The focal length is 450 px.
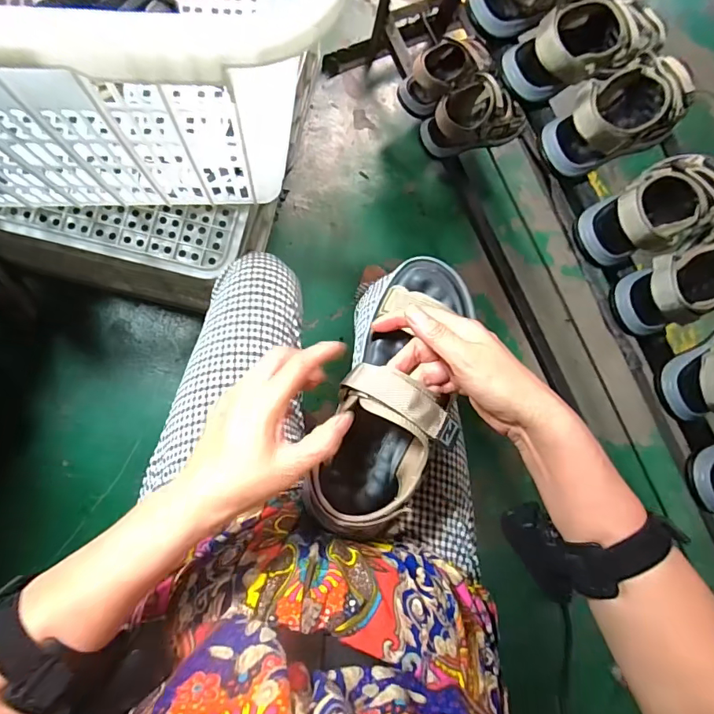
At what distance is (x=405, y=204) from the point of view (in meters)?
1.05

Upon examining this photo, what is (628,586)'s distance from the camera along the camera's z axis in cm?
29.6

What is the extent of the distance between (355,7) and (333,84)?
0.23m

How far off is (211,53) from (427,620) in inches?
18.22

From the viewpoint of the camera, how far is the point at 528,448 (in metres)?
0.33

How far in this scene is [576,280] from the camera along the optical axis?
106.9cm

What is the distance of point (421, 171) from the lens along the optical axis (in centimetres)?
108.2

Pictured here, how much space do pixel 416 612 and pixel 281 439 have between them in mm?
184

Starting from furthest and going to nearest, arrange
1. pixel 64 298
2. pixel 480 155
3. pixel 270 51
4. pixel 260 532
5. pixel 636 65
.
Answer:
pixel 480 155, pixel 64 298, pixel 636 65, pixel 260 532, pixel 270 51

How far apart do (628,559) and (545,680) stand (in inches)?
38.67

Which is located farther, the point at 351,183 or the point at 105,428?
the point at 351,183

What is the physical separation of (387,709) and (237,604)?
136mm

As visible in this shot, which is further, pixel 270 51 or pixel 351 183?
pixel 351 183

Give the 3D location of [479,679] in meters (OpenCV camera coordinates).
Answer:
(0.097, 0.256, 0.368)

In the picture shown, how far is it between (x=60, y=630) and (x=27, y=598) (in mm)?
31

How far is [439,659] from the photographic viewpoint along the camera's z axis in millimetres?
351

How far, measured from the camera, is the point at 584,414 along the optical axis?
1.11 m

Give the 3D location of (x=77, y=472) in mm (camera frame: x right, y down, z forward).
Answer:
(-561, 230, 894)

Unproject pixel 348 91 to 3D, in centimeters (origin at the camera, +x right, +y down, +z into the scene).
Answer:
(-2.1, -62.5, 104.6)

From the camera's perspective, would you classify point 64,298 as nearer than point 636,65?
No

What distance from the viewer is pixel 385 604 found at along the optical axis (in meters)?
0.35

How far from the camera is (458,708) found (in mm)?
274

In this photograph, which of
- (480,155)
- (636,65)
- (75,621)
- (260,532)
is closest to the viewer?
(75,621)
